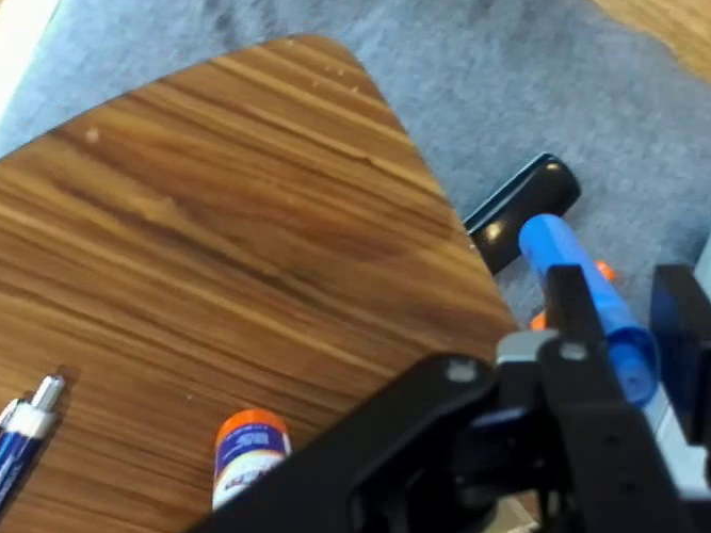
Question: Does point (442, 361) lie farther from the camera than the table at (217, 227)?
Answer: no

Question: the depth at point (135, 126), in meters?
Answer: 0.296 m

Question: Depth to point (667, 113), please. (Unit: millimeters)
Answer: 780 mm

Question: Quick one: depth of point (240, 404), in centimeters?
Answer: 31.1 cm

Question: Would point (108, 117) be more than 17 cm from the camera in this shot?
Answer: yes

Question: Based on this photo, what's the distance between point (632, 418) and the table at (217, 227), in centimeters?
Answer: 22.4 cm

